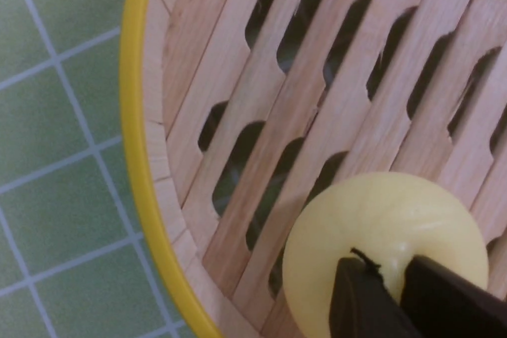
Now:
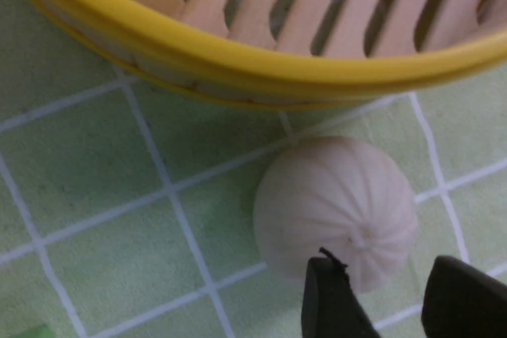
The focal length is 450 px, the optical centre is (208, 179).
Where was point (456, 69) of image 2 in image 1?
out of view
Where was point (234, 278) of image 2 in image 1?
out of view
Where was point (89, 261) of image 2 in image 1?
out of view
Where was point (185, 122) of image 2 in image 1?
out of view
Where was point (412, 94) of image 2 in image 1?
out of view
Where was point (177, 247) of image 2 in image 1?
out of view
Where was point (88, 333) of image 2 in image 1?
out of view
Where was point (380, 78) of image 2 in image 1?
out of view
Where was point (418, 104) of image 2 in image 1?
out of view
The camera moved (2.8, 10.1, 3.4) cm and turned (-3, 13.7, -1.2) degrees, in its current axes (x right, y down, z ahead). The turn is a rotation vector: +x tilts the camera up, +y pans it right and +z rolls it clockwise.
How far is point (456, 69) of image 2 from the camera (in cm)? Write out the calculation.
Match in image 1: out of view, so can't triangulate
Depth by eye ≈ 10.2 cm
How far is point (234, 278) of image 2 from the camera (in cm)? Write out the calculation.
Match in image 1: out of view, so can't triangulate
Depth by eye ≈ 16.2 cm
